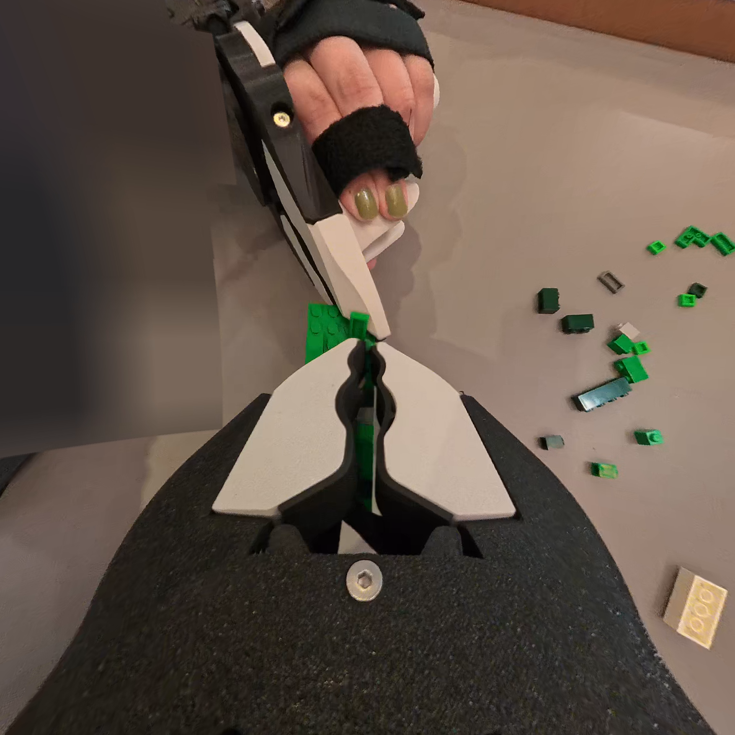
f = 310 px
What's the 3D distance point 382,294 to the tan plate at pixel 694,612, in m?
Approximately 0.258m.
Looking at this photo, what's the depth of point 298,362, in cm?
Approximately 22.8cm.
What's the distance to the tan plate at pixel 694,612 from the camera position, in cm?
Approximately 16.7cm.
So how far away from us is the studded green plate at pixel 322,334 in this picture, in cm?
Approximately 14.5cm.
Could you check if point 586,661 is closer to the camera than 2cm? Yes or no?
No.
